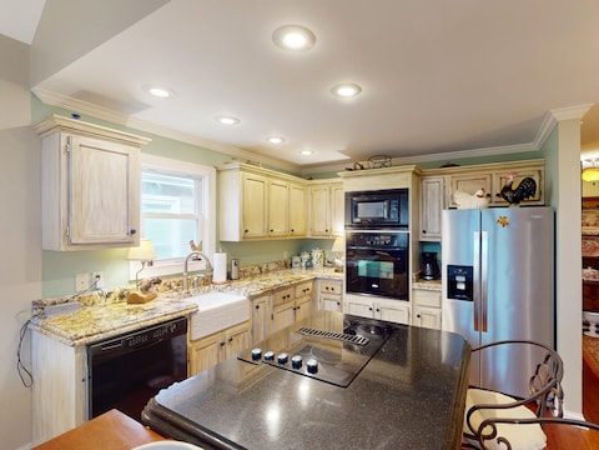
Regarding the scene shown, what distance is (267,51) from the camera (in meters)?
1.62

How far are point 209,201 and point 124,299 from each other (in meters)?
1.24

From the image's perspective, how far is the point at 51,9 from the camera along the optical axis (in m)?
2.02

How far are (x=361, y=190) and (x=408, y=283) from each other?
118cm

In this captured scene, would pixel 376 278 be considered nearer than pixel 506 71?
No

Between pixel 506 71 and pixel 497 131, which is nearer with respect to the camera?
pixel 506 71

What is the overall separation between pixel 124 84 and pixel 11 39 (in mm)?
770

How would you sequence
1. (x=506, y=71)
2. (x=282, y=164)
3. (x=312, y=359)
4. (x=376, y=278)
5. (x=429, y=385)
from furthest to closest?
(x=282, y=164), (x=376, y=278), (x=506, y=71), (x=312, y=359), (x=429, y=385)

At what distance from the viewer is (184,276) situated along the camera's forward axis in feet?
10.0

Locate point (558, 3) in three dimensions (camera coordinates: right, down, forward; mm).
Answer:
(1061, -904, 1186)

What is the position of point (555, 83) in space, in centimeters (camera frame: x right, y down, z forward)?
(161, -88, 181)

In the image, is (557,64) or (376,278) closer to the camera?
(557,64)

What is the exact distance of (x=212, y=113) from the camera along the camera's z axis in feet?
8.26

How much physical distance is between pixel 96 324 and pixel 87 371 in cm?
27

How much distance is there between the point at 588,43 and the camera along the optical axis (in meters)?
1.42

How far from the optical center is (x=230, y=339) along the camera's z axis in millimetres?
2721

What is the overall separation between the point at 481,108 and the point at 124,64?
239cm

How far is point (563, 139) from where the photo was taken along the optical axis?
2.23m

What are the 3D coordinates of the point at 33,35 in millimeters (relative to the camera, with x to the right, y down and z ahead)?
(-1715, -1226, 2147)

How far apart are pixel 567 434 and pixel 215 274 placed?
3.23 m

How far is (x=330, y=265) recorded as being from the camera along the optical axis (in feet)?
14.9

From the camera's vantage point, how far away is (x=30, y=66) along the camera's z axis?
219cm

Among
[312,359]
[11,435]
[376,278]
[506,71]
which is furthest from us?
[376,278]
